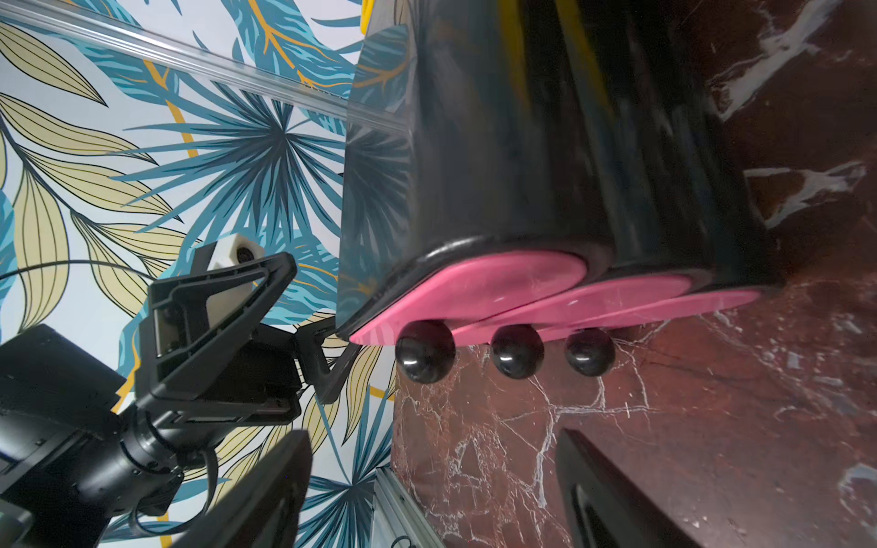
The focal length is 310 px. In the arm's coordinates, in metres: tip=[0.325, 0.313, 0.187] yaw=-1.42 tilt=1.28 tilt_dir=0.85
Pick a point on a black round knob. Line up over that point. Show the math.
Black round knob: pixel (425, 343)
Where the gripper would land: (727, 426)
Offset right in the picture ≈ -0.035 m
Offset up in the picture ≈ 0.034 m
Picture right, in the arm's axes = (cos(yaw), sin(yaw)) = (cos(-1.42), sin(-1.42)) = (0.150, -0.989)
Picture up, in the arm's axes = (-sin(yaw), cos(yaw)) = (0.989, 0.150)
Move = offset right × picture right + offset up × picture up = -0.035 × (0.150, -0.989) + 0.034 × (0.989, 0.150) = (0.028, 0.040) m
Target = tip + move = (0.325, 0.313) + (0.028, 0.040) = (0.353, 0.353) m
Length of the move = √(0.028² + 0.040²) = 0.049 m
Lined up already (within 0.02 m)? 0.049 ≥ 0.02, so no
